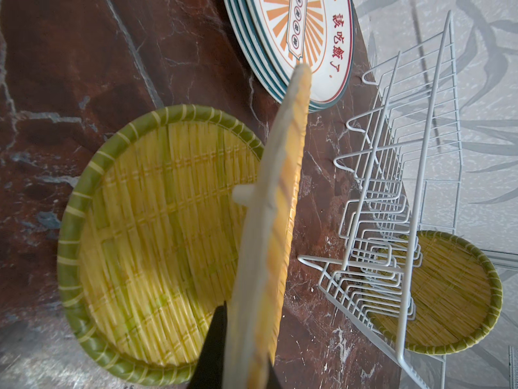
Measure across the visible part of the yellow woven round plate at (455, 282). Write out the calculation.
Real size ≈ 14.7 cm
Edges: (450, 353), (462, 238)
Apparent size = sqrt((462 - 450)^2 + (353 - 238)^2) = 116 px
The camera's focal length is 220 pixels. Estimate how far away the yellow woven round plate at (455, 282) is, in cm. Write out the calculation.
Depth = focal length * real size / apparent size = 220 * 14.7 / 116 = 27.9 cm
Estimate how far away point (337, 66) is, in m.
0.263
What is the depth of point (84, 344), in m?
0.108
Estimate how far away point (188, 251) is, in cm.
16.5
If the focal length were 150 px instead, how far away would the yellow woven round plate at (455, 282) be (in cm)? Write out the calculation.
Depth = focal length * real size / apparent size = 150 * 14.7 / 116 = 19.0 cm
